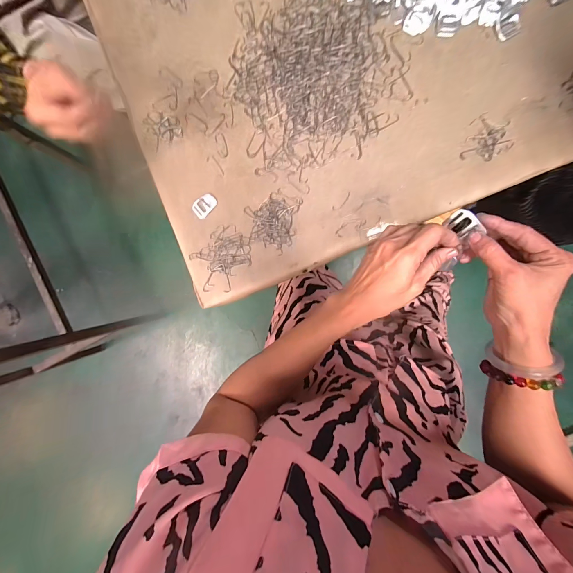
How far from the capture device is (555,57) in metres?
0.391

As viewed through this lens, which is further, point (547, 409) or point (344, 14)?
point (344, 14)

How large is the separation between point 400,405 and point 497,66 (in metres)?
0.491

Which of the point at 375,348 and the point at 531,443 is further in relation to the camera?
the point at 375,348

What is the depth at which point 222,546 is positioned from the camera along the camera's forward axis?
0.162 metres

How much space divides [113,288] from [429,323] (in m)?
1.356

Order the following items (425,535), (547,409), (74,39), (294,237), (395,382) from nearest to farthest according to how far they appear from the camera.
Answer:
(425,535) → (547,409) → (395,382) → (294,237) → (74,39)

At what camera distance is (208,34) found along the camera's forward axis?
0.455 metres

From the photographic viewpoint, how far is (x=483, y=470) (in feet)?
0.930

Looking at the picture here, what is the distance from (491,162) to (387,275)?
0.281 metres

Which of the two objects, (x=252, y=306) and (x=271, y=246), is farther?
(x=252, y=306)

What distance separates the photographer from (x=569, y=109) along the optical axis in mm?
388

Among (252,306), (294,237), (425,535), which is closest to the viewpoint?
(425,535)

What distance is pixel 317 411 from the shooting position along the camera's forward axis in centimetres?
30.4

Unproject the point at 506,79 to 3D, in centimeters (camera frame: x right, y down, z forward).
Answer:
(31.0, -29.2, 40.4)

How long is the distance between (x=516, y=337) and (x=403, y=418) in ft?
0.507

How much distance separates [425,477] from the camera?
0.863 feet

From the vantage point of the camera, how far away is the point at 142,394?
1.371 metres

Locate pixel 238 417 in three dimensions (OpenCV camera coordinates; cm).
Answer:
(-5.1, 14.0, 30.6)

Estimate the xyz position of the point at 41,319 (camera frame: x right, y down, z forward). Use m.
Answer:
(-1.299, 0.177, 1.520)

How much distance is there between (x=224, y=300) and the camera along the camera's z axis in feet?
1.520

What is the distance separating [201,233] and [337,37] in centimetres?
35.8

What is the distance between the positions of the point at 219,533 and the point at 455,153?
504 mm
